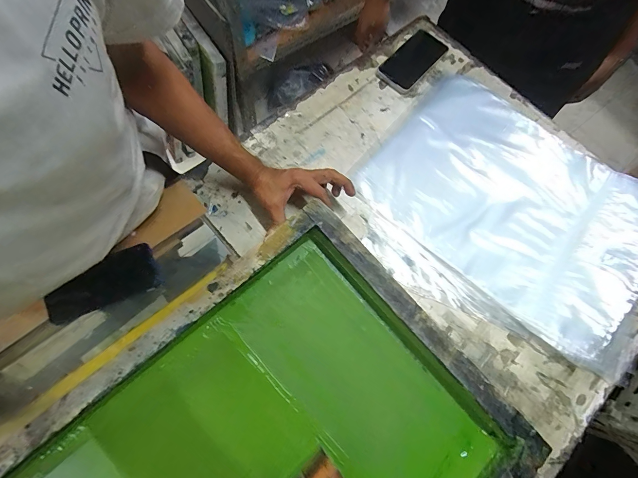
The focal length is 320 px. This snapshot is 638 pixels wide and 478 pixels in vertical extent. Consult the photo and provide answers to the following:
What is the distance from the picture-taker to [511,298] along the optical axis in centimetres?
51.0

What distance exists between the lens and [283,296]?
1.591ft

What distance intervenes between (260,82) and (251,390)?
1358 mm

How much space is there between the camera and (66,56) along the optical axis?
204mm

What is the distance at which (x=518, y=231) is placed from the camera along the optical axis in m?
0.552

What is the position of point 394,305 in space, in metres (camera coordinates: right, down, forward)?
(0.109, 0.095, 0.458)

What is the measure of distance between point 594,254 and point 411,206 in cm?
31.0

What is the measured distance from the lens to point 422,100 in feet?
2.065

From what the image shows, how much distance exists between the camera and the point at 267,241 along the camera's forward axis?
1.523ft

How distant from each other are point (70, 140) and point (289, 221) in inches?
11.06

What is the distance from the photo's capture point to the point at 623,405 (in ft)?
1.519

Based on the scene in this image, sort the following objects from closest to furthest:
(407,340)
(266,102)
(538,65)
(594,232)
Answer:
(407,340) → (594,232) → (538,65) → (266,102)

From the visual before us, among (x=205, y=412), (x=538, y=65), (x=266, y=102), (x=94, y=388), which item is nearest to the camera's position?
(x=94, y=388)

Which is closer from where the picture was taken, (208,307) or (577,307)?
(208,307)

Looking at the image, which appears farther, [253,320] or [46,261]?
[253,320]

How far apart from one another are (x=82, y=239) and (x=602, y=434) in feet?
2.419

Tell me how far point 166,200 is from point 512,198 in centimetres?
59.7

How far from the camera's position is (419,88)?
0.640 metres

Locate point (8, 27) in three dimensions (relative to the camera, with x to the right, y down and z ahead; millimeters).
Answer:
(-165, -112, 169)

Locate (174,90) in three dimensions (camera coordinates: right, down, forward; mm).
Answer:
(-190, -196, 419)

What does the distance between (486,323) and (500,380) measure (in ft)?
0.274

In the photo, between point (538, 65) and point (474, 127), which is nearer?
point (474, 127)

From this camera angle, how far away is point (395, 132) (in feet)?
1.985
